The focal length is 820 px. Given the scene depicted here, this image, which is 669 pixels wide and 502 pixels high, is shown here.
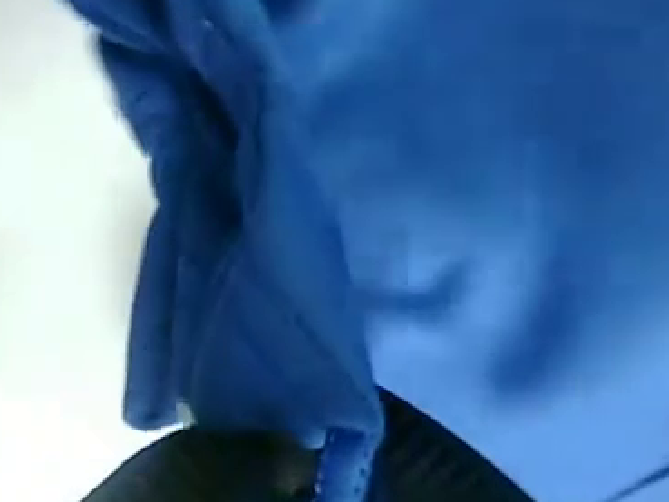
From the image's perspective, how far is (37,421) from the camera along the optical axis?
0.18m

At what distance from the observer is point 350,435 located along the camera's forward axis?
0.392 ft

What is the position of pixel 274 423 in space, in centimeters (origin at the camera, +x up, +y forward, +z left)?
(-2.6, 12.2, 0.9)

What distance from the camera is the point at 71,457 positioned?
18.2 centimetres

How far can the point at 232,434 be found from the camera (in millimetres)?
119

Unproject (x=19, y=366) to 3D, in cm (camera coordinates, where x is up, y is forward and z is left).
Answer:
(-2.4, 17.4, 6.6)

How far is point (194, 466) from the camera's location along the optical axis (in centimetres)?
10.9

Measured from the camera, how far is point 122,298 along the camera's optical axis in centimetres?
16.4

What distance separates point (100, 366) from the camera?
0.17 m

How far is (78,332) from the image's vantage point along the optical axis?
168mm

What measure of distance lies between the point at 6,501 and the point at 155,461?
0.10m

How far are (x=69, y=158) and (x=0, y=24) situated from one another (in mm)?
25

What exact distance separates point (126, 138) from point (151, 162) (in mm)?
12

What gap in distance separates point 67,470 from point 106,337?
0.123ft
